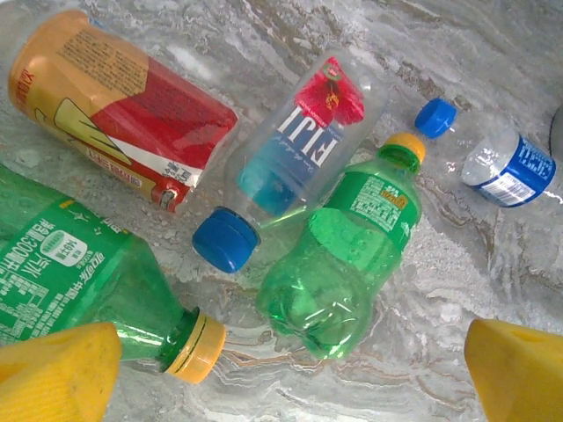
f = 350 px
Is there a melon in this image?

No

Locate a green bottle with one point. Don't guess: give can't see it if it isn't shown.

(352, 246)

